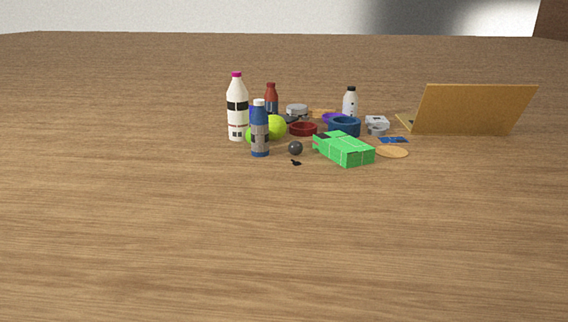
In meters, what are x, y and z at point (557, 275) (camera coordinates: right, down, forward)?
(0.436, 0.182, 0.582)

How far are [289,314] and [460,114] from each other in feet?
2.960

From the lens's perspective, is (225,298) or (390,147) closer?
(225,298)

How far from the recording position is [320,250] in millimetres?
639

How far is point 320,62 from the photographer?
8.840ft

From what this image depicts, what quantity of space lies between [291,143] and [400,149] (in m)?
0.325

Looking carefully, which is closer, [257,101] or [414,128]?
[257,101]

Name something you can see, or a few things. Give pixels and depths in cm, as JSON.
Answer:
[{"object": "bottle", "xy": [271, 99], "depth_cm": 125.2}, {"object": "box", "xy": [343, 149], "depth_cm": 96.9}, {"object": "laptop", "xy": [468, 109], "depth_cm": 111.9}]

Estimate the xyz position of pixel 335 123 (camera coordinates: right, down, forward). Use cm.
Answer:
(16.4, -11.8, 115.8)

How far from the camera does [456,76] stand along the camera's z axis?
218.5 cm

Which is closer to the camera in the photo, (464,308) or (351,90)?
(464,308)

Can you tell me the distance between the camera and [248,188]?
85.2 cm

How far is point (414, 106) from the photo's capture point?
1538 mm

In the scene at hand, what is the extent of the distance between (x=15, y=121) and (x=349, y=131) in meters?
1.197

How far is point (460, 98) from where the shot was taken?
108.7 cm

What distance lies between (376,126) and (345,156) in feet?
1.101

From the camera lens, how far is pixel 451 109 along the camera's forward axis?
1.120m

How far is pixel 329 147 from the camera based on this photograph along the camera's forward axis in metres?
1.011
